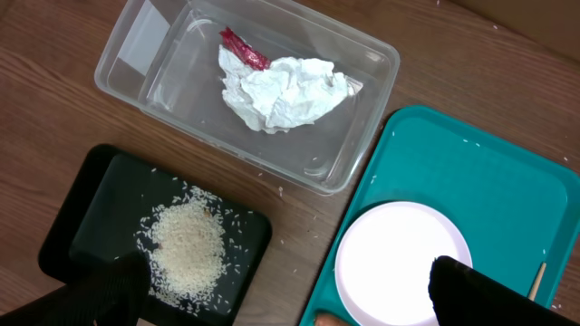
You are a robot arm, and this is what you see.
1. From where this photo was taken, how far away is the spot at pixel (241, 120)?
Approx. 42.9cm
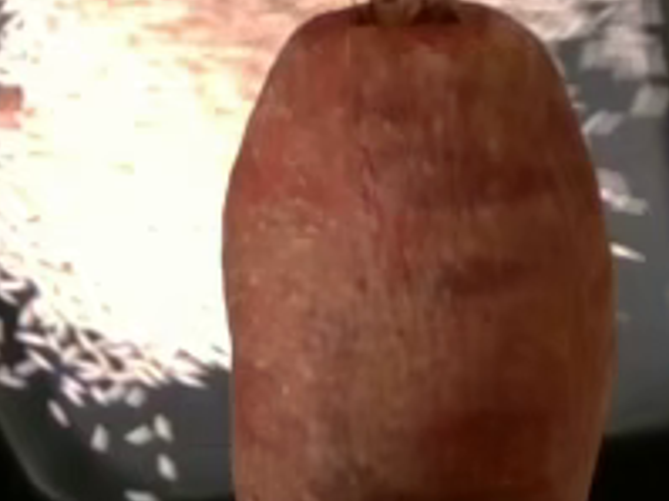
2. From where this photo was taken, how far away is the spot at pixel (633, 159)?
Approx. 21.4cm
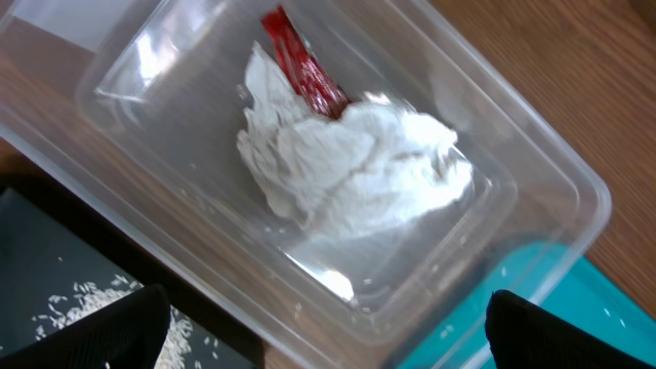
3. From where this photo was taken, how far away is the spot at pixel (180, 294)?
Approx. 27.9cm
